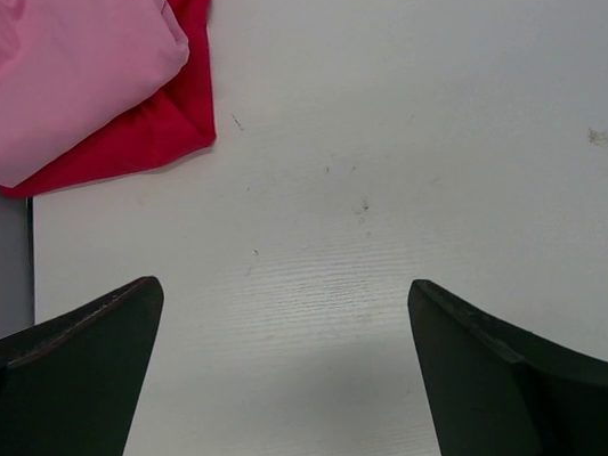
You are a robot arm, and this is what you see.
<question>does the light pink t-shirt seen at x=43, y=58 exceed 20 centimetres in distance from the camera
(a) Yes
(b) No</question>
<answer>a</answer>
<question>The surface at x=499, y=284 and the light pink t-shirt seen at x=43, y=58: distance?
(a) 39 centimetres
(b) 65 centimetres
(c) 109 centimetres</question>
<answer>a</answer>
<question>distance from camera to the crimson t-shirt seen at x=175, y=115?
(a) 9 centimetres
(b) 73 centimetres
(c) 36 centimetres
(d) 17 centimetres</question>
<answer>c</answer>
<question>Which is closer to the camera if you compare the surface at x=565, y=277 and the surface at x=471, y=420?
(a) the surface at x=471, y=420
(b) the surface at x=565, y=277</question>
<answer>a</answer>
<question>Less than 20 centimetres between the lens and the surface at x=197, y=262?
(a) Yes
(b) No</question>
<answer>b</answer>
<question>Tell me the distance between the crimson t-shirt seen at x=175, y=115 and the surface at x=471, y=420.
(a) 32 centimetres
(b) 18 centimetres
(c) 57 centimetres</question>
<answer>a</answer>
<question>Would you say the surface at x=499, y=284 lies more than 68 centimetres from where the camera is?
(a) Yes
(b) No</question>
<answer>b</answer>
